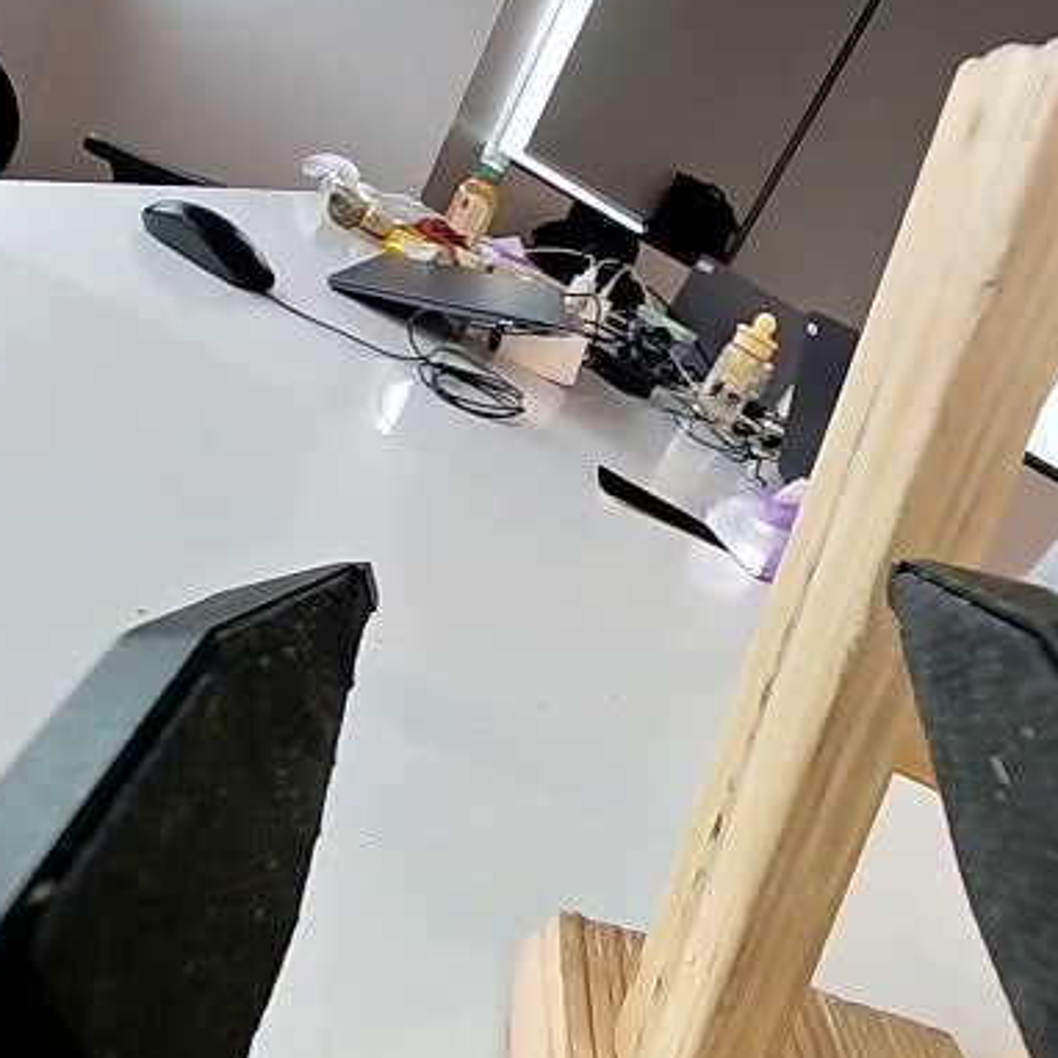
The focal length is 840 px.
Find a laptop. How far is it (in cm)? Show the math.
Position in the image: (405, 286)
Edge pixels: (334, 274), (564, 313)
Size in the image = √((564 − 334)² + (313 − 274)²) = 233 px
Physical size ≈ 23.4 cm
Depth = focal length × physical size ÷ size in the image = 840 × 23.4 ÷ 233 = 84.4 cm
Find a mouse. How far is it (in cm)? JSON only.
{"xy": [184, 225], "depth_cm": 63.6}
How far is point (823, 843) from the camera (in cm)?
16.1
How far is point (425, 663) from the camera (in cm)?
32.7
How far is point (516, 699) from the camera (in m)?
0.338
